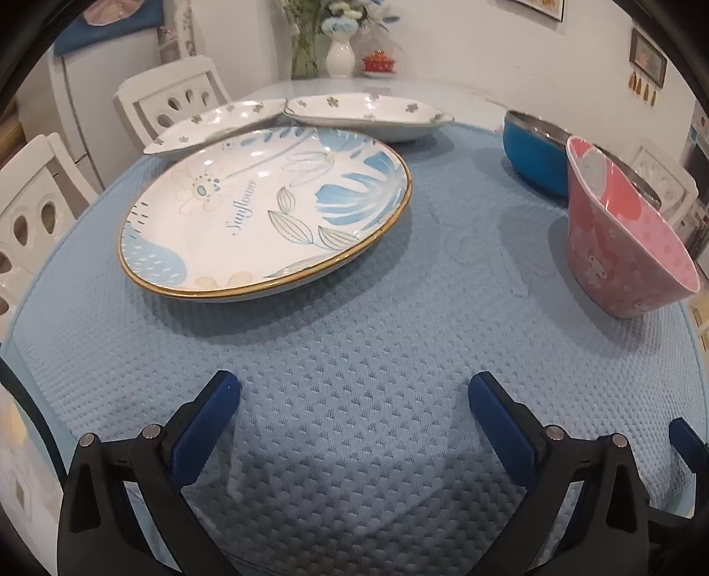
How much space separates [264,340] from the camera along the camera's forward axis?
4.59 inches

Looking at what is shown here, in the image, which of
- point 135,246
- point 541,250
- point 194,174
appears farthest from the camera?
point 194,174

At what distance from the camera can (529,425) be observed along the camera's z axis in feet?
0.21

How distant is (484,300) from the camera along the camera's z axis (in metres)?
0.13

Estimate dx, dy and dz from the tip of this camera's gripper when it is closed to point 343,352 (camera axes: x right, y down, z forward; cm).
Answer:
(-0.3, -1.1, -1.7)

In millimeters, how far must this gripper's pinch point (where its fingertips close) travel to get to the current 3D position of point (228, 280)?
76

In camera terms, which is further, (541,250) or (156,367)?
(541,250)

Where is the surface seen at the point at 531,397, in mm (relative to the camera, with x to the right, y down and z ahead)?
(81, 46, 98)

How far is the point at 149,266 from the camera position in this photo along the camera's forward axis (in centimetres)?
11.8

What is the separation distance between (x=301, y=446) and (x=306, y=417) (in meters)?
0.01

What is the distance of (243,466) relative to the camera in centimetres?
8.3

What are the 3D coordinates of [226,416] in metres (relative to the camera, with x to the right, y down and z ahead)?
(-0.047, 0.045, 0.088)

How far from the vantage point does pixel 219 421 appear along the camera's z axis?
82mm

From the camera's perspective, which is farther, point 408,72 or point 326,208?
point 408,72

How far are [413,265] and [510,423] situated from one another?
0.10 m

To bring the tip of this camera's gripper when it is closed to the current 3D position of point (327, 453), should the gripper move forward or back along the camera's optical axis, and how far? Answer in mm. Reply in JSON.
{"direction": "back", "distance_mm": 42}

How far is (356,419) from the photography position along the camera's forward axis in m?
0.10

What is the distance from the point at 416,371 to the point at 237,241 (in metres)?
0.12

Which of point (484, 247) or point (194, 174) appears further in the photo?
point (194, 174)

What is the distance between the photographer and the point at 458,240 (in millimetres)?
156

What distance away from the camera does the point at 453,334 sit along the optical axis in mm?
118

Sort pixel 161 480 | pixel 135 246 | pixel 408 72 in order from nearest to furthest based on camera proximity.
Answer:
pixel 161 480
pixel 135 246
pixel 408 72

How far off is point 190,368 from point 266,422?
0.04 meters

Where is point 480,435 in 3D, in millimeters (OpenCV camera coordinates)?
(52, 56, 90)

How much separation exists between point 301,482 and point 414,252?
12.6 cm

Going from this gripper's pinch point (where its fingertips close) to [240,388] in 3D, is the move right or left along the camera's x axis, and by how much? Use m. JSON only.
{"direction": "left", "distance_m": 0.046}

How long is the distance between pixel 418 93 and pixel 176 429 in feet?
2.22
